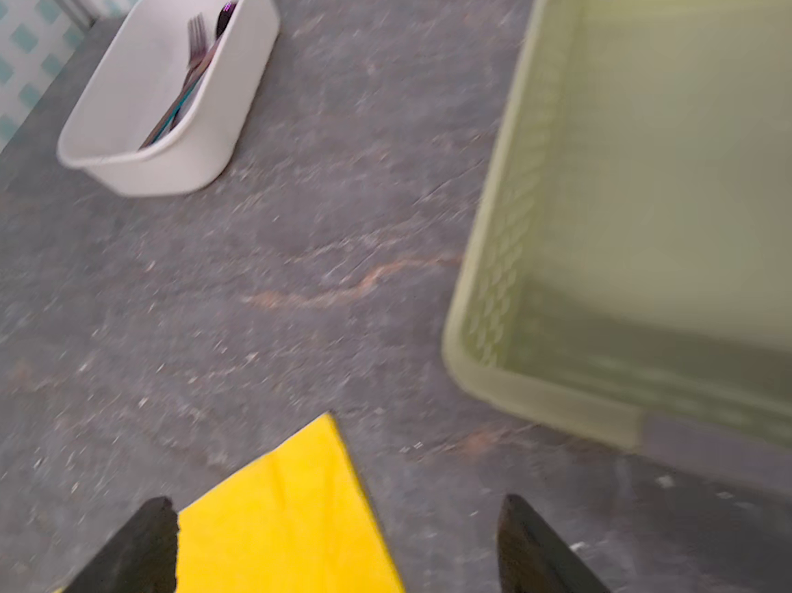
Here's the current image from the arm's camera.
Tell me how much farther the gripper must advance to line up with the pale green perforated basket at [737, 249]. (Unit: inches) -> 5.4 inches along the approach axis.
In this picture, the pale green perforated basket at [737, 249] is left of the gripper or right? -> Pretty sure it's right.
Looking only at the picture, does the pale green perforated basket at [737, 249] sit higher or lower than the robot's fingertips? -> The pale green perforated basket at [737, 249] is higher in the picture.
